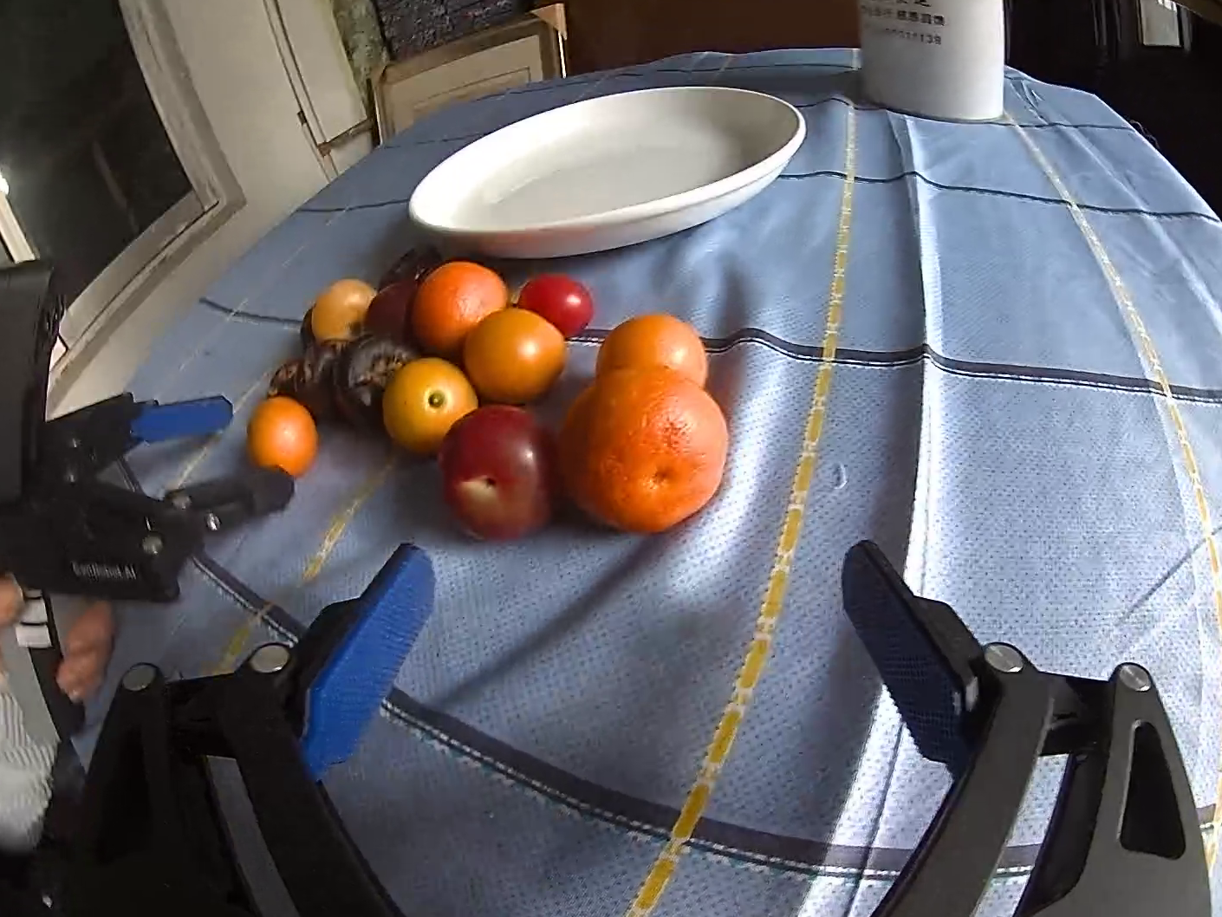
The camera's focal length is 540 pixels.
(1) Does the large orange located at (643, 440) have a width below 80 millimetres?
Solution: Yes.
(2) Which way must the big orange located at (653, 339) move to reach the white thermos jug, left or right?
Solution: Right.
(3) The white plate located at (614, 171) stays put; if you carried the white thermos jug there, would you move it right or left across the image?
Solution: Left.
(4) To bring the large orange located at (643, 440) to the white thermos jug, should the robot move it toward the left or the right side of the image?
Solution: Right.
(5) Take the white plate located at (614, 171) as the reference point: in the frame, is the large orange located at (643, 440) up or down from it?
Solution: Down.
(6) With respect to the big orange located at (653, 339), where is the white thermos jug in depth from the camera: farther or closer?
Solution: Farther.
(7) Which way, up or down in the image, would the white plate located at (614, 171) have to slide to end up at the big orange located at (653, 339)?
Solution: Down.
(8) With respect to the camera, is the white plate located at (614, 171) moved farther or closer when it's brought to the big orange located at (653, 339)?
Solution: Closer.
